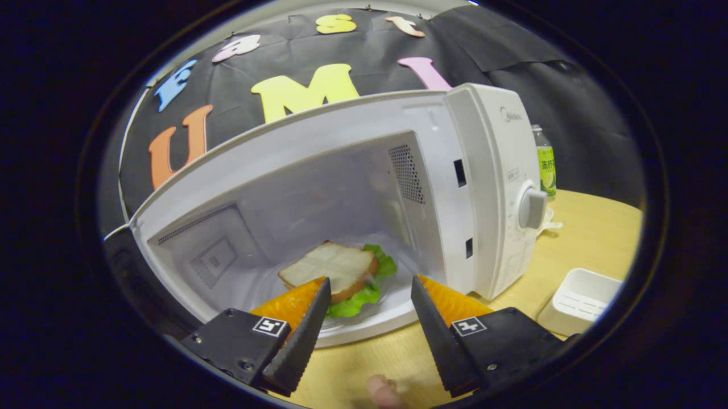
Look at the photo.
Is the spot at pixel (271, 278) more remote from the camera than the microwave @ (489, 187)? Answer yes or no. Yes
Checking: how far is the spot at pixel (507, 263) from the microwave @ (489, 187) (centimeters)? 10.1 centimeters
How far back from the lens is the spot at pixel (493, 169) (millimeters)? 106 millimeters
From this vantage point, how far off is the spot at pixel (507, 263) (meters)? 0.138 meters
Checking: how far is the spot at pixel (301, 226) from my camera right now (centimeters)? 37.4 centimeters
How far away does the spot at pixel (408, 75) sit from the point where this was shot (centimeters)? 48.8 centimeters
